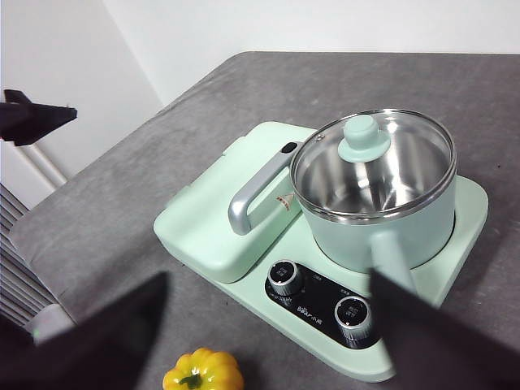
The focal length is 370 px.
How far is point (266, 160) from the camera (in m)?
0.504
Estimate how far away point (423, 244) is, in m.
0.343
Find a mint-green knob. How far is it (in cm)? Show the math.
Pixel: (366, 142)
Edges: (364, 114), (364, 162)
Span in pixels = 162 - 114 = 48 px
True span: about 4.3 cm
Depth = focal length * true span / span in pixels = 370 * 4.3 / 48 = 33.1 cm
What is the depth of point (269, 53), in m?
1.030
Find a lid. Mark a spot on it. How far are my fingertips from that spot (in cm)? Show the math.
Where the fingertips would meet: at (269, 281), depth: about 12.3 cm
Lid: at (374, 166), depth: about 34.7 cm
Ahead = object depth - fingertip depth = 34.7 - 12.3 = 22.4 cm
Right of the fingertips: about 10.2 cm
Down from the fingertips: about -5.6 cm
Total distance = sqrt(ahead^2 + right^2 + down^2) = sqrt(22.4^2 + 10.2^2 + (-5.6)^2) = 25.2 cm
